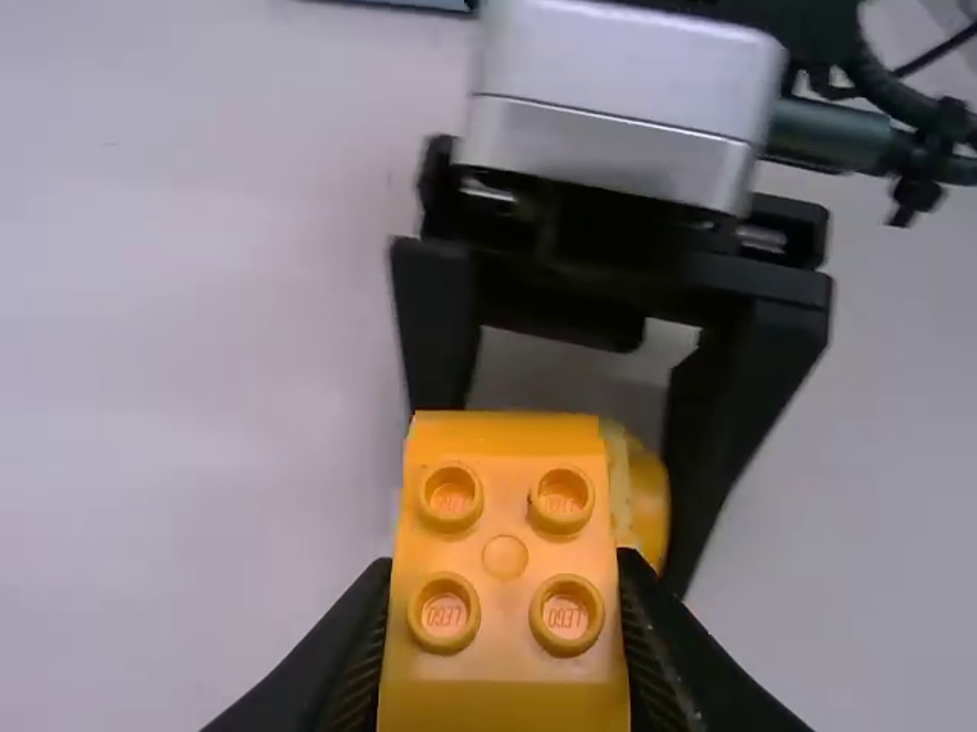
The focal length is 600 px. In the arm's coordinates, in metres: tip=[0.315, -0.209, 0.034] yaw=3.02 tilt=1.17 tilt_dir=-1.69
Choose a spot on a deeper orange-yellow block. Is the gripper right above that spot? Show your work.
Deeper orange-yellow block: at (504, 673)
Going straight down, the gripper lands at: (504, 587)
Offset right in the image: about 0.000 m
Offset up in the image: about -0.014 m
Image right, in the arm's axes = (cos(yaw), sin(yaw)) = (cos(3.02), sin(3.02)) = (-0.993, 0.121)
Image up, in the arm's axes = (-sin(yaw), cos(yaw)) = (-0.121, -0.993)
Move = offset right * image right + offset up * image up = 0.000 * (-0.993, 0.121) + (-0.014) * (-0.121, -0.993) = (0.002, 0.014) m
Target = tip + move = (0.315, -0.209) + (0.002, 0.014) = (0.317, -0.195) m
Length of the move = sqrt(0.002^2 + 0.014^2) = 0.014 m
Lined up (within 0.02 m)? 0.014 < 0.02, so yes
